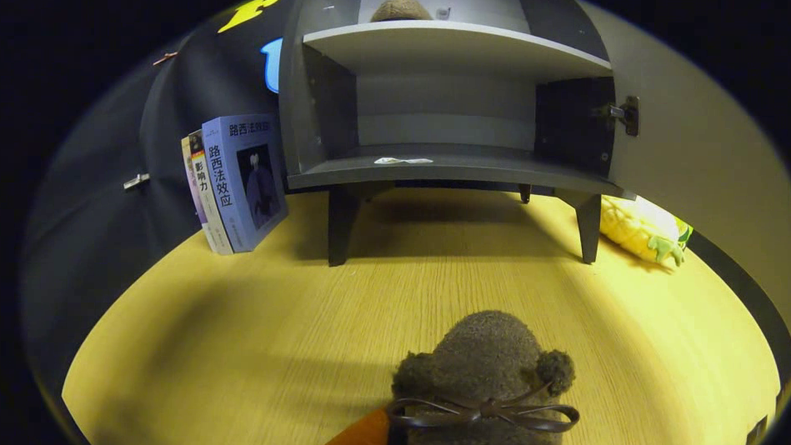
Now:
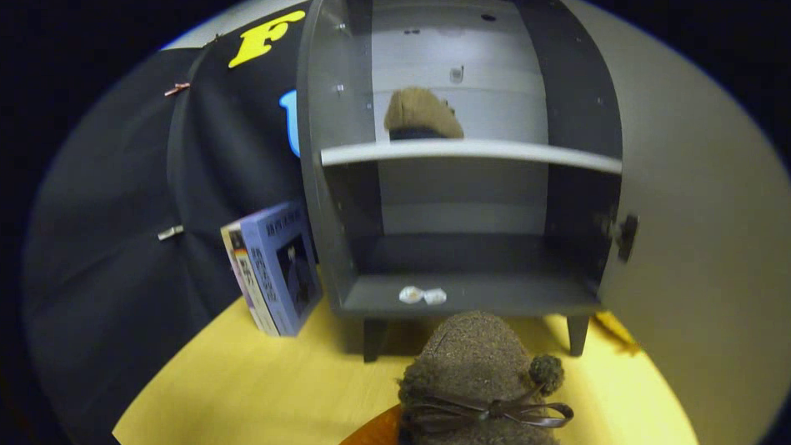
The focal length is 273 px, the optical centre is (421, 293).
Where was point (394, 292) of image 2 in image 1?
[368, 161]
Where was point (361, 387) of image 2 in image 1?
[323, 294]
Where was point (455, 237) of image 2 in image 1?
[437, 145]
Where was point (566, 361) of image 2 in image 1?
[578, 266]
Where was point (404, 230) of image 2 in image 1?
[383, 140]
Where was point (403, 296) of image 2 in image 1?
[378, 162]
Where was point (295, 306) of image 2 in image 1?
[253, 216]
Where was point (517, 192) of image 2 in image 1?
[504, 106]
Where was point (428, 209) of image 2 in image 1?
[408, 119]
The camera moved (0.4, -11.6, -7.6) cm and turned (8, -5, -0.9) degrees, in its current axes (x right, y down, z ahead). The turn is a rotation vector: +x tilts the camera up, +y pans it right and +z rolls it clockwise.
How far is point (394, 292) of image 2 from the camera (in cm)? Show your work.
In image 1: (368, 161)
Lens distortion: too large to triangulate
Estimated depth ≈ 34.7 cm
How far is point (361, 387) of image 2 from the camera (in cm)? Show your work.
In image 1: (323, 294)
Lens distortion: too large to triangulate
Estimated depth ≈ 35.4 cm
